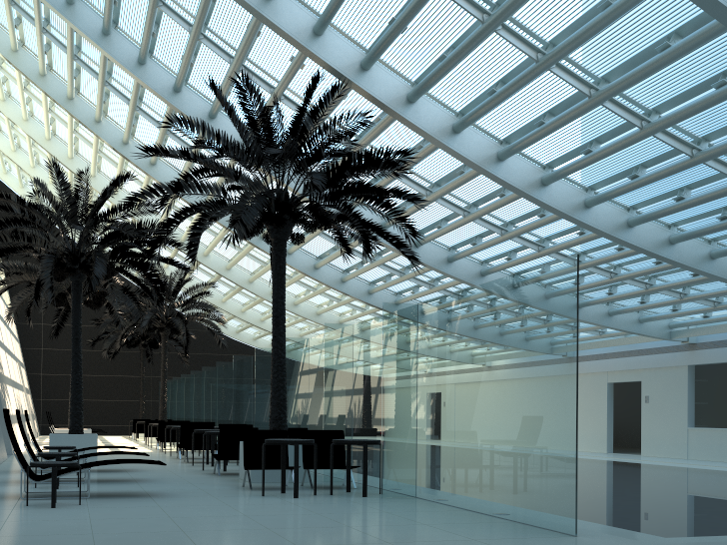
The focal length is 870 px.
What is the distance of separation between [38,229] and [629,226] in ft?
40.1

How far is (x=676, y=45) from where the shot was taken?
37.9 feet

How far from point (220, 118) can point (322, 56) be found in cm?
619

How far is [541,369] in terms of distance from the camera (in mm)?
8757

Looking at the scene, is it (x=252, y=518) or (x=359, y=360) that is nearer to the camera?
(x=252, y=518)

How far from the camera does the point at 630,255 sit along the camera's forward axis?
59.4 feet

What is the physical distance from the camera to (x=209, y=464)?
735 inches

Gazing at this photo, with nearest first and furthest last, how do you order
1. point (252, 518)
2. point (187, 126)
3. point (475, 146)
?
point (252, 518), point (187, 126), point (475, 146)

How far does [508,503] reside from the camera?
30.0 ft

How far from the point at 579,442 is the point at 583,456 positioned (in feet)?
11.8

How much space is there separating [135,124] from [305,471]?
600 inches

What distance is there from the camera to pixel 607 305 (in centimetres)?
2343

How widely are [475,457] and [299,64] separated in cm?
904

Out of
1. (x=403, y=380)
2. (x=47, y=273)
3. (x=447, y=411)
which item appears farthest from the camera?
(x=47, y=273)

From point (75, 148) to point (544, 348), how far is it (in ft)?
86.0

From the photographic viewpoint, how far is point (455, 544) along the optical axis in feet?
24.0

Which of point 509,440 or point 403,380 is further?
point 403,380

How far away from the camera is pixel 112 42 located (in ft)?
66.5

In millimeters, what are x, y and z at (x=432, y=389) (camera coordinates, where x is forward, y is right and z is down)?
(11306, 908, 1530)

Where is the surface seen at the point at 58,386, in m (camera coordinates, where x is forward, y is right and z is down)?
(41.91, -14.95, 5.56)

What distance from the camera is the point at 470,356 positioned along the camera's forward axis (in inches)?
406

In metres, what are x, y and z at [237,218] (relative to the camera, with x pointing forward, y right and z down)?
(13.18, -1.88, -0.79)

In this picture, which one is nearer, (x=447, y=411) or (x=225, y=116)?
(x=447, y=411)
